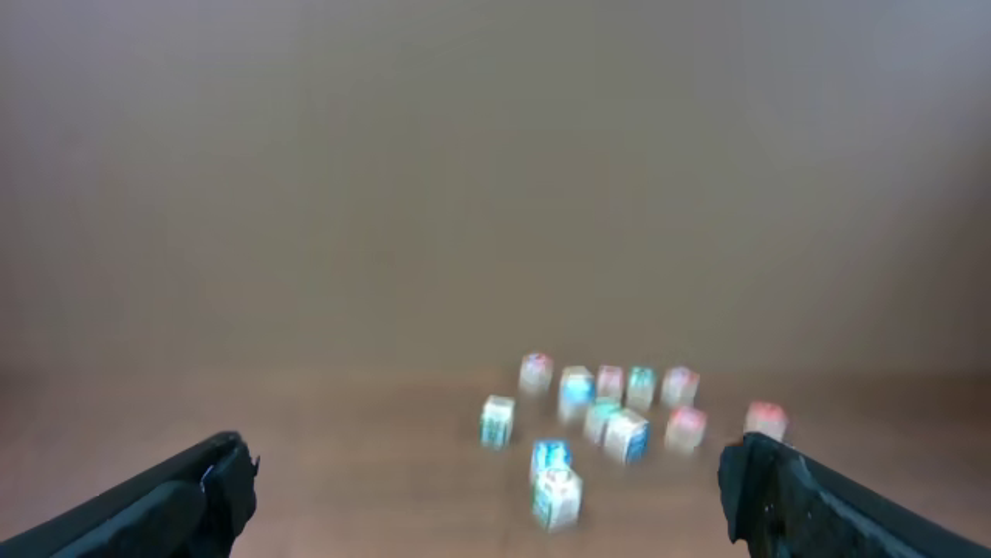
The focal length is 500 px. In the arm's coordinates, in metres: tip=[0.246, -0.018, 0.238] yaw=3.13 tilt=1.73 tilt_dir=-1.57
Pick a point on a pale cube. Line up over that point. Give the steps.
Pale cube: at (555, 502)
Where the gripper would land: below the image
Error right in the image ≈ 0.069 m
Error up in the image ≈ 0.261 m
Image right, in the arm's axes = (cos(yaw), sin(yaw)) = (cos(3.13), sin(3.13)) = (-1.000, 0.012)
Image up, in the arm's axes = (-sin(yaw), cos(yaw)) = (-0.012, -1.000)
Move = error right * image right + error up * image up = 0.069 * (-1.000, 0.012) + 0.261 * (-0.012, -1.000) = (-0.072, -0.260) m
Goal = tip + move = (0.246, -0.018) + (-0.072, -0.260) = (0.174, -0.278) m
Length of the move = sqrt((-0.072)^2 + (-0.260)^2) = 0.270 m
Lined up to begin with (within 0.02 m)? 0.270 >= 0.02, so no
